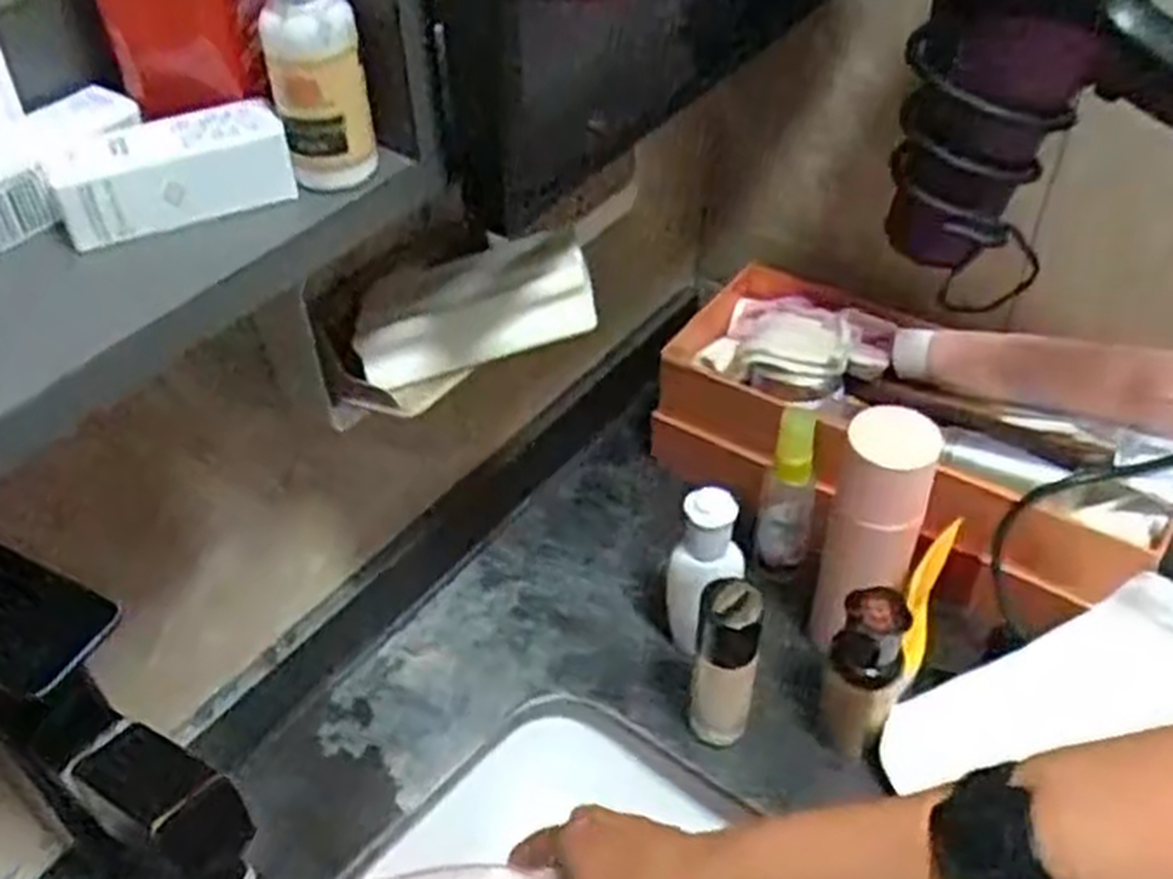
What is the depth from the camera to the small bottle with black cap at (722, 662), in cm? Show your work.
Opposite edges: (736, 578), (714, 746)
Real size parallel to the image plane ≈ 9.2 cm
Size in pixels = √((736 - 714)² + (746 - 578)²) = 169 px
Focal length ≈ 1060 px
Depth = focal length × real size / size in pixels = 1060 × 9.2 / 169 = 57.7 cm
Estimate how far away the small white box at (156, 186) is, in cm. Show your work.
Opposite edges: (56, 203), (287, 144)
Real size parallel to the image plane ≈ 7.9 cm
Size in pixels = √((287 - 56)² + (203 - 144)²) = 238 px
Depth = focal length × real size / size in pixels = 1060 × 7.9 / 238 = 35.2 cm
